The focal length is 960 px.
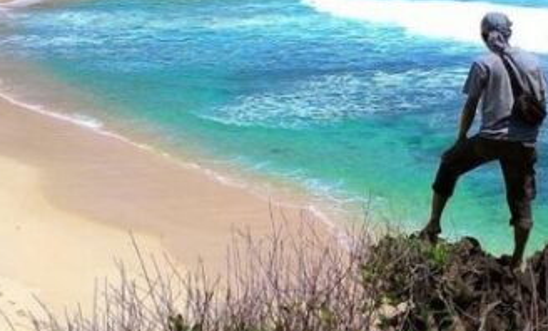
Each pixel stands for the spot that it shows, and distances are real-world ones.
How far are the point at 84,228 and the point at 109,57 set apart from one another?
1238cm

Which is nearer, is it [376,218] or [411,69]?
[376,218]

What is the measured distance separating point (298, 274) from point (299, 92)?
40.4ft

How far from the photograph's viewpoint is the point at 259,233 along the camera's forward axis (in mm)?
8433

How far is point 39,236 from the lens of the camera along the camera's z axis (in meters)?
8.46

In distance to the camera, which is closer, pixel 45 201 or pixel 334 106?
pixel 45 201

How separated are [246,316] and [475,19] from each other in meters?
26.8

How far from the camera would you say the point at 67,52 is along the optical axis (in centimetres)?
2138

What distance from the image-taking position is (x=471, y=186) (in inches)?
390

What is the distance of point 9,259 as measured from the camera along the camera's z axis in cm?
782

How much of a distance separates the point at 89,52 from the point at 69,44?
1.76 meters

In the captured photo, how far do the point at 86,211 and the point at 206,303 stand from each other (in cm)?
576

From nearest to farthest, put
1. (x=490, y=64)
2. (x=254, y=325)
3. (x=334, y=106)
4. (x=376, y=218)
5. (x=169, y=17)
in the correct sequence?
(x=254, y=325) → (x=490, y=64) → (x=376, y=218) → (x=334, y=106) → (x=169, y=17)

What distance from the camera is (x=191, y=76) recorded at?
18314 mm

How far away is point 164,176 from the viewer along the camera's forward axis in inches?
416

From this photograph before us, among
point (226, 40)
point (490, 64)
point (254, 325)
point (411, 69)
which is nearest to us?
point (254, 325)

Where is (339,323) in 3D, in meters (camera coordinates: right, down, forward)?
(0.27, 0.65, 3.95)

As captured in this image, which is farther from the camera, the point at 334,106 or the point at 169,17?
the point at 169,17

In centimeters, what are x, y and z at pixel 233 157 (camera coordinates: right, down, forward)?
(-48, -9, 1149)

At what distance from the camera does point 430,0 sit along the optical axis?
37.4 metres

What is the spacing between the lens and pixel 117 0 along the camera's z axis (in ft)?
124

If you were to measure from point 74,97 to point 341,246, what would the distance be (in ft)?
31.1

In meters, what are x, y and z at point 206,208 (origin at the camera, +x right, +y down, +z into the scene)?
(-0.65, 0.41, 9.32)
